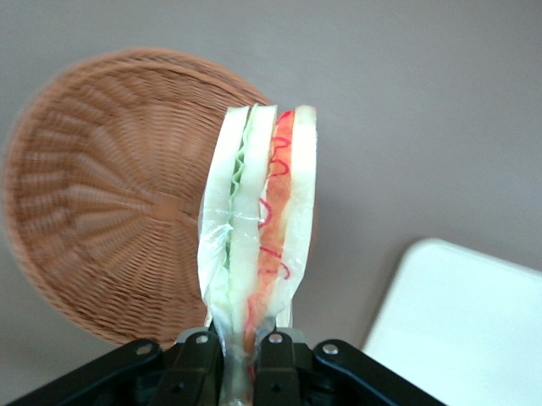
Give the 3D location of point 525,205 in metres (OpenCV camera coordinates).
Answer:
(0.288, -0.003, 0.373)

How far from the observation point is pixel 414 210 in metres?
0.37

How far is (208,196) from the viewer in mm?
149

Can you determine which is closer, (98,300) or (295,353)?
(295,353)

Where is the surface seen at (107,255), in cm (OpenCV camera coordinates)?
(-18.2, 5.3, 35.9)

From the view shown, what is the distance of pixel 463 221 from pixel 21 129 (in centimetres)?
45.7

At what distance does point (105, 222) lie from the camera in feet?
1.15

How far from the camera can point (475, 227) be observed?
377 millimetres

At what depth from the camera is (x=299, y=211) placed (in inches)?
5.75

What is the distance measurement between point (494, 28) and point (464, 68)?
4.6 cm

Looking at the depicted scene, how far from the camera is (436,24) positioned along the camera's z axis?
33.2cm

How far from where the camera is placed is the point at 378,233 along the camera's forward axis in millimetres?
376

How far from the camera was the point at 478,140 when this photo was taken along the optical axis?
357 millimetres

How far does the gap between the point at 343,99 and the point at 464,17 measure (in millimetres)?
144

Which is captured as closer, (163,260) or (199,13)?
(199,13)

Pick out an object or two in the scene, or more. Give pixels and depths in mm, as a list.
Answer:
- cream-beige tray [466, 330]: 402 mm
- reddish-brown wicker basket [102, 211]: 349 mm
- sandwich [258, 220]: 144 mm

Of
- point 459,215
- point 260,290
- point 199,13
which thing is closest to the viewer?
point 260,290

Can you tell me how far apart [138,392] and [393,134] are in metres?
0.33
